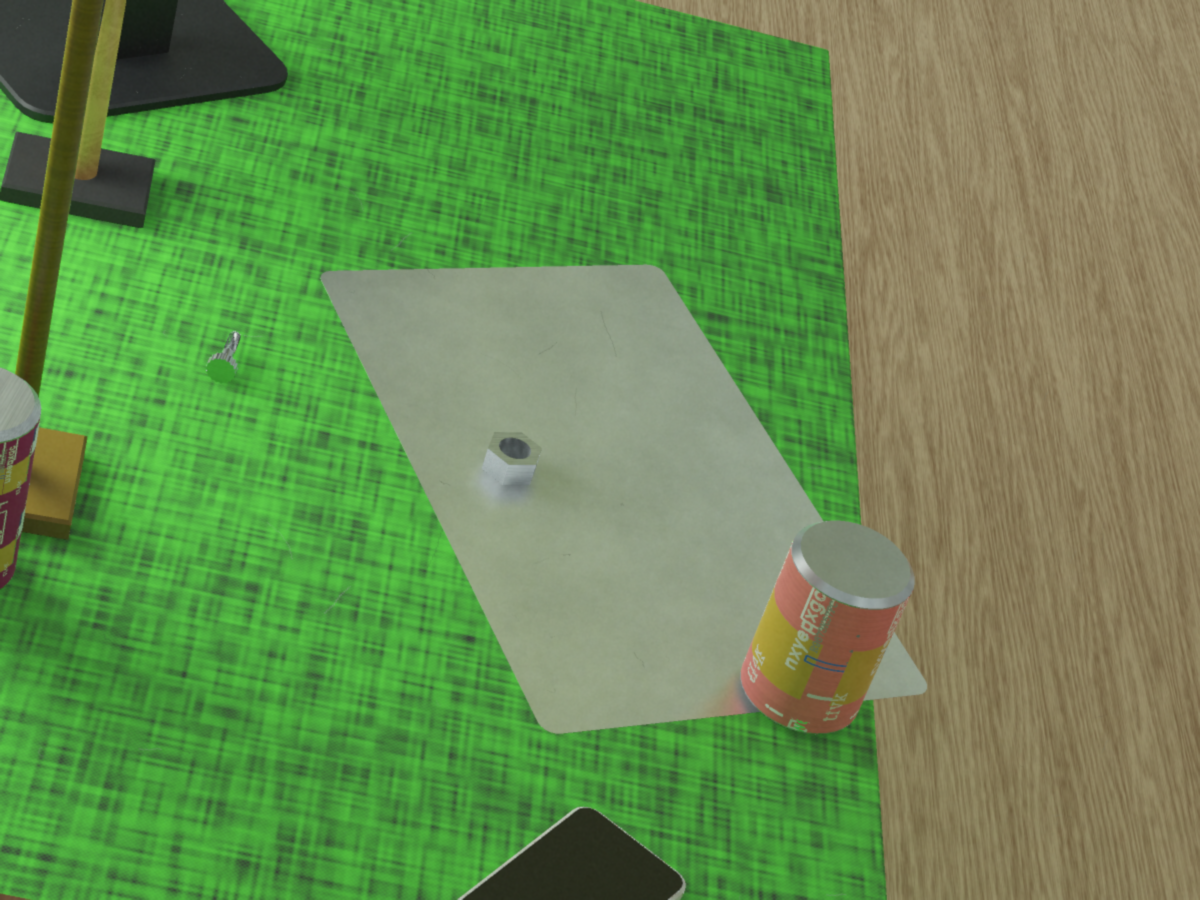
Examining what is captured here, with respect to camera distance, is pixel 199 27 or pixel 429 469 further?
pixel 199 27

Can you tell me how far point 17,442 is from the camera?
1.362 m

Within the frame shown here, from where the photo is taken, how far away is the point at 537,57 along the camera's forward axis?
2.057 meters

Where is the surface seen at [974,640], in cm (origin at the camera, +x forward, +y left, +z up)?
(268.7, -39.0, -19.9)

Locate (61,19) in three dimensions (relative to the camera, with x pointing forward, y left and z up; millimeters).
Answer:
(1897, 396, 317)

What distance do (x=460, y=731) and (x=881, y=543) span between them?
26.8 cm

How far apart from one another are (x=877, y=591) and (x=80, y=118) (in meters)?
0.511

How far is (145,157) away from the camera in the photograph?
69.97 inches

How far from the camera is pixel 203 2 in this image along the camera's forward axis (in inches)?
77.49

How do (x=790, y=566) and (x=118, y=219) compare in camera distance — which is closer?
(x=790, y=566)

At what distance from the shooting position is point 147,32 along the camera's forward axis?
1.875 meters

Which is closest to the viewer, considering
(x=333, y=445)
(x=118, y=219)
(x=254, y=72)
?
(x=333, y=445)

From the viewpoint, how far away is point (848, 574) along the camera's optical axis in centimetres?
146.5

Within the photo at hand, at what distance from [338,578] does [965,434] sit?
5.154ft

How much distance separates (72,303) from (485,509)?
30.2cm

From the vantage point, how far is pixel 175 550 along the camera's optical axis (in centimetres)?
150.0

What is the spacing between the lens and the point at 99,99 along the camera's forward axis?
1700mm
